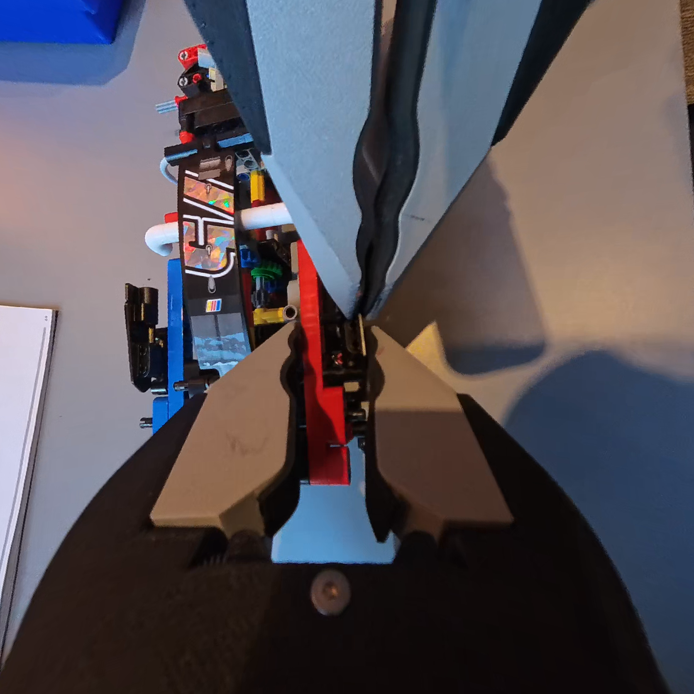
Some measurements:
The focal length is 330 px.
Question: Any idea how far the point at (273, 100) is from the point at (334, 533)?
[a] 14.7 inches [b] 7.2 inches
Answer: b

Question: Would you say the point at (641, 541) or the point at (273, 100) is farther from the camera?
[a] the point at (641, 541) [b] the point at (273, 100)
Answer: a

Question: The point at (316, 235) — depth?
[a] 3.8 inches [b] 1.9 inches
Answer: a

